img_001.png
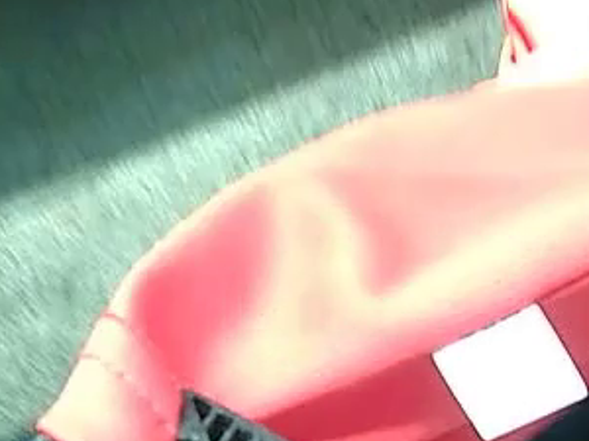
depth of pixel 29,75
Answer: 35.1 cm
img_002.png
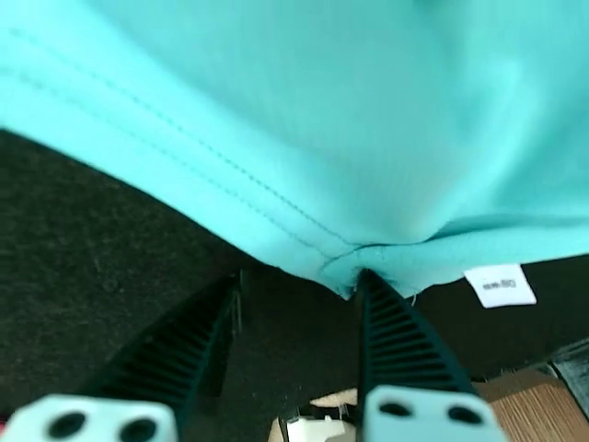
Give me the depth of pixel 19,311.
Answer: 13.3 cm
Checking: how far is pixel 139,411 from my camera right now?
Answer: 7.3 cm
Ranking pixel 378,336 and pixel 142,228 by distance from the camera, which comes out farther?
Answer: pixel 142,228
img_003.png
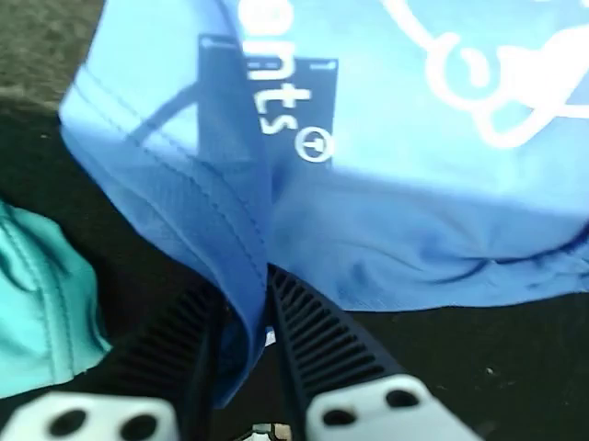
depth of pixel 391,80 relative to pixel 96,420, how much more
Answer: 5.7 cm
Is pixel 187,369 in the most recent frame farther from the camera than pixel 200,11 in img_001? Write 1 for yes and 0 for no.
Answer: 0
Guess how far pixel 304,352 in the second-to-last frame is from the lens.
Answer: 17.5 cm
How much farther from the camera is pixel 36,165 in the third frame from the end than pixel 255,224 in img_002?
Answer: 22.7 cm
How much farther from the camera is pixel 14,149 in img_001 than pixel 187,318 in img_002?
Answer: 24.4 cm
